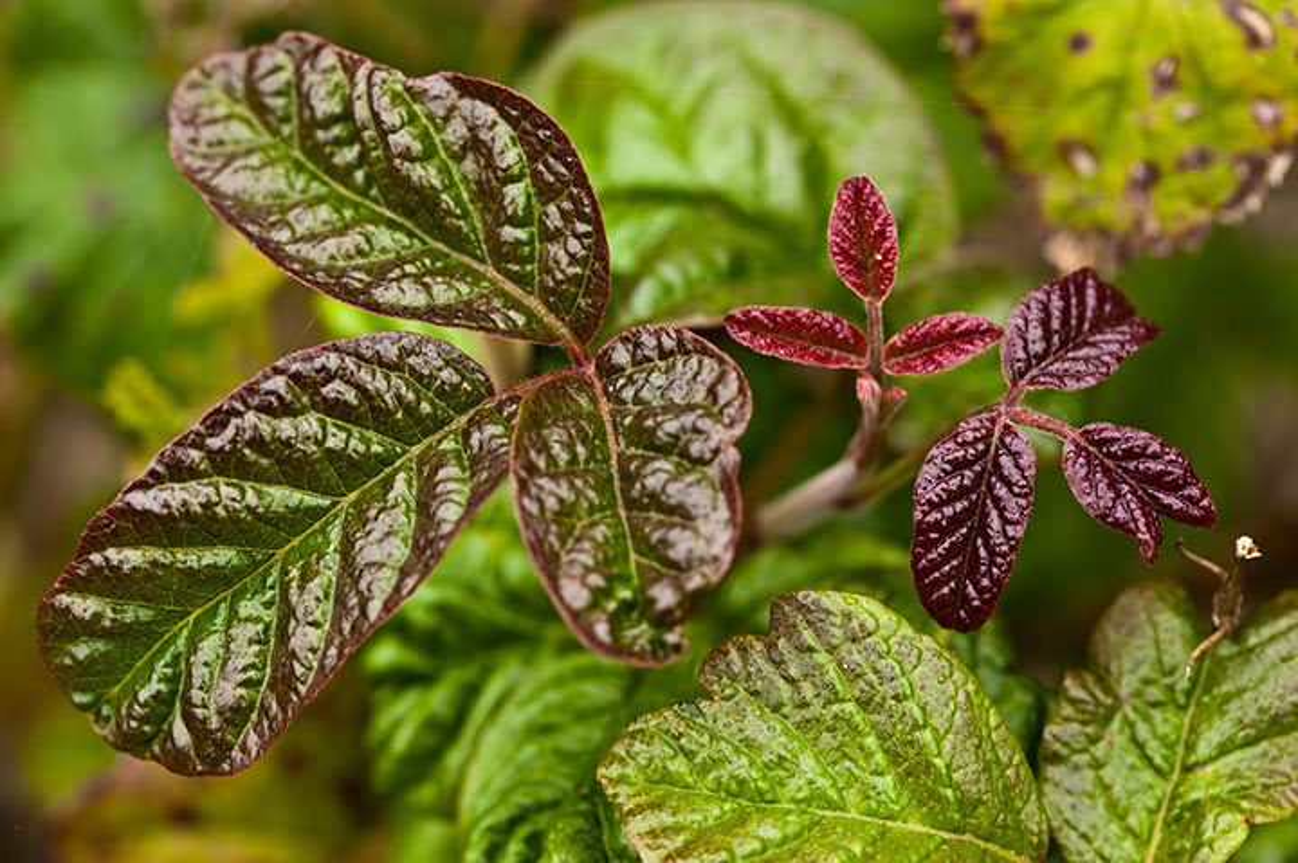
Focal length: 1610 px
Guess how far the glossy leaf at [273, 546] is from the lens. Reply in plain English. Maybe 16.6 centimeters.
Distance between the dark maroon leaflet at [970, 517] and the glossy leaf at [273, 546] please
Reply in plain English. Around 7.2 centimeters.
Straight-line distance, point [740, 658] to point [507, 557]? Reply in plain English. About 5.6 centimeters, straight-line.
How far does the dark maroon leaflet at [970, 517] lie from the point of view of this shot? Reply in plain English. Somewhere near 16.6 centimeters.
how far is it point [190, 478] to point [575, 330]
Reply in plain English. Approximately 4.3 centimeters.
